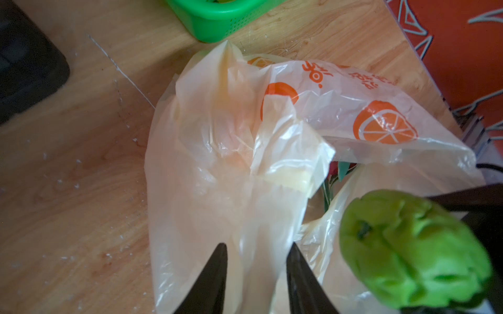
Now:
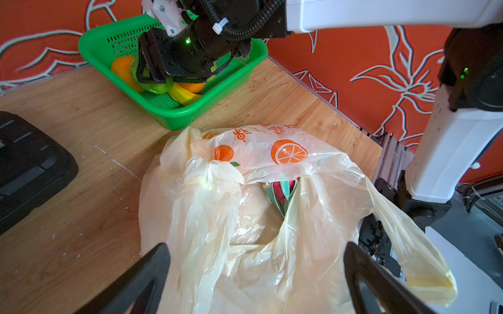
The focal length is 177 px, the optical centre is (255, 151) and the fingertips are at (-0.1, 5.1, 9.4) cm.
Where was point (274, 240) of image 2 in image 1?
[311, 224]
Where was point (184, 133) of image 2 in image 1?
[219, 50]
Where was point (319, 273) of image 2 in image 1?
[361, 288]
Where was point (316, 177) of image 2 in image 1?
[393, 168]
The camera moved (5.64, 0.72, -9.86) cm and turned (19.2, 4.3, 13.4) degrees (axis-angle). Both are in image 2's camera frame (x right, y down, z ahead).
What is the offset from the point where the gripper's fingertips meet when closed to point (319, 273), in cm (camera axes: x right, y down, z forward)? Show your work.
Match in image 1: (361, 288)
Lens distortion: small
With the camera's turn undone = (361, 288) rotated by (-19.2, -4.3, -13.4) degrees = (425, 363)
Shift in x = 425 - 319 = 106 px
Pixels from centre = 425 - 255 = 170 px
Depth = (focal length × move right - pixels from centre × move ahead) / shift = (177 × 5.64 - 170 × (-9.86)) / 106 = (998.28 - (-1676.2)) / 106 = 2674.48 / 106 = 25.2 cm
Right of the camera ≈ 9.2 cm
Down from the camera ≈ 16.4 cm
Offset = (right, down, depth) - fingertips = (9.2, 16.4, 25.2) - (-0.1, 5.1, 9.4) = (9.3, 11.3, 15.8) cm
Would closing now pinch that exact spot? no
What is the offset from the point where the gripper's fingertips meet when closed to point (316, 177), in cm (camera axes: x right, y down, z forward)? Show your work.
Match in image 1: (393, 168)
Lens distortion: small
With the camera's turn undone = (393, 168) rotated by (-19.2, -4.3, -13.4) degrees = (387, 196)
Shift in x = 387 - 316 = 71 px
Pixels from centre = 387 - 255 = 132 px
Depth = (focal length × move right - pixels from centre × move ahead) / shift = (177 × 5.64 - 132 × (-9.86)) / 71 = (998.28 - (-1301.52)) / 71 = 2299.8 / 71 = 32.4 cm
Right of the camera ≈ 11.2 cm
Down from the camera ≈ 4.5 cm
Offset = (right, down, depth) - fingertips = (11.2, 4.5, 32.4) - (-0.1, 5.1, 9.4) = (11.3, -0.6, 23.0) cm
Would closing now pinch that exact spot? no
